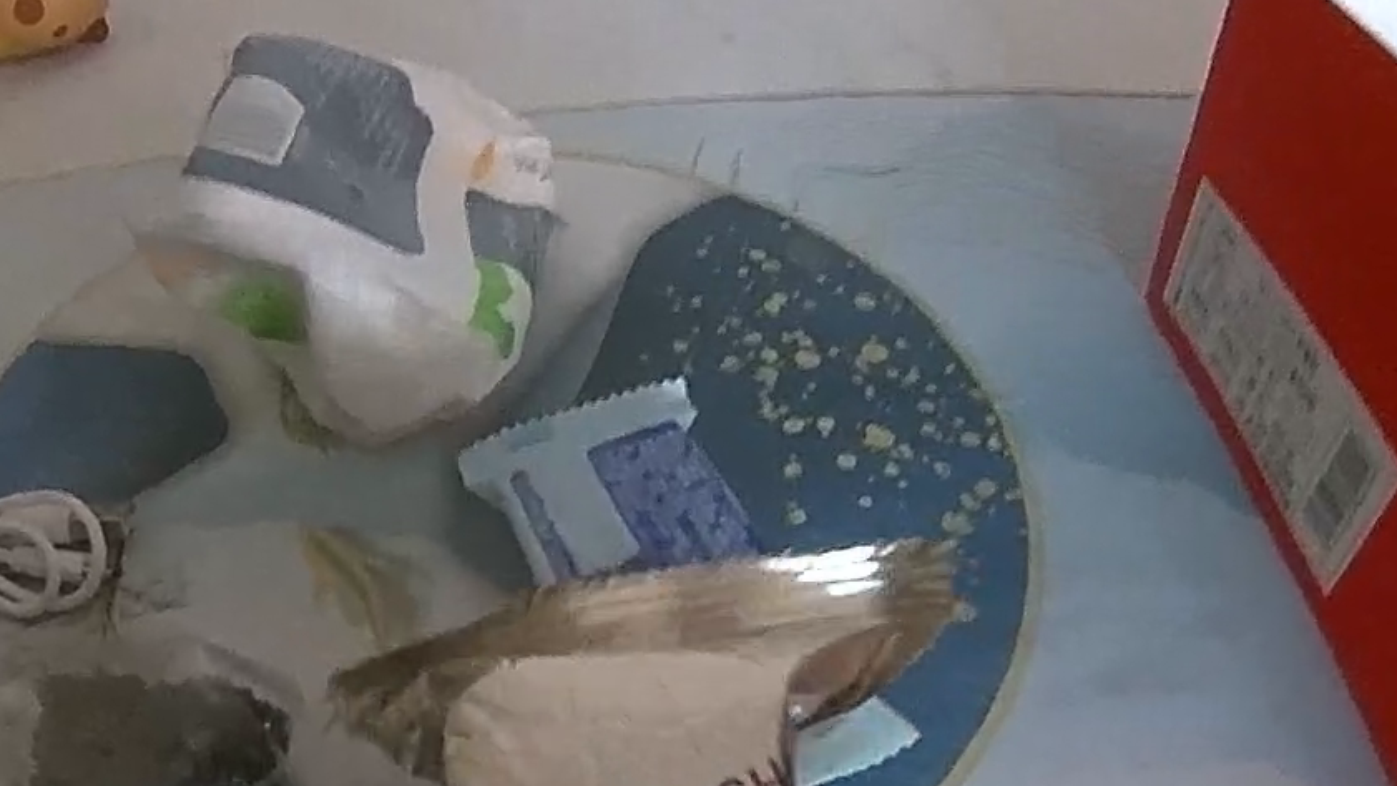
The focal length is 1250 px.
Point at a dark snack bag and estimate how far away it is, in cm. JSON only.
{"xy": [160, 746], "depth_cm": 19.0}
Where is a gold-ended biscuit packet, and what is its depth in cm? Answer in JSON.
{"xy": [633, 780], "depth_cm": 14.1}
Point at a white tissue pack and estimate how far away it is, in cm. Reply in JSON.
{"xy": [367, 231], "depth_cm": 23.4}
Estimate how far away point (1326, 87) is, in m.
0.214
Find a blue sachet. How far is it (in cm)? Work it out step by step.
Pixel: (617, 489)
Edge pixels: (509, 524), (713, 466)
Size in the image = √((713 − 509)² + (524 − 466)²) = 212 px
Actual size ≈ 4.2 cm
Depth = focal length × actual size / size in the image = 1250 × 4.2 / 212 = 24.8 cm
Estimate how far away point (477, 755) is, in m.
0.144
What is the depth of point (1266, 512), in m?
0.257
